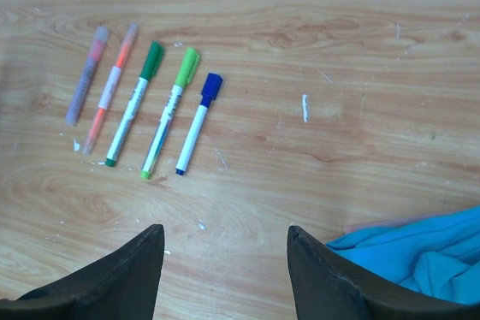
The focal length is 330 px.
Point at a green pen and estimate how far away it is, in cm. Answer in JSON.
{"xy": [189, 66], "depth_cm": 33.7}
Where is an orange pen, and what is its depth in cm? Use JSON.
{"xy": [115, 74], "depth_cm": 36.4}
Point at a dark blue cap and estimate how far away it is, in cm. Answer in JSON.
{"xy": [214, 81], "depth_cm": 32.3}
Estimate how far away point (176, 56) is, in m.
0.35
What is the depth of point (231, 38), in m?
0.34
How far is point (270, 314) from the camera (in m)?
0.28
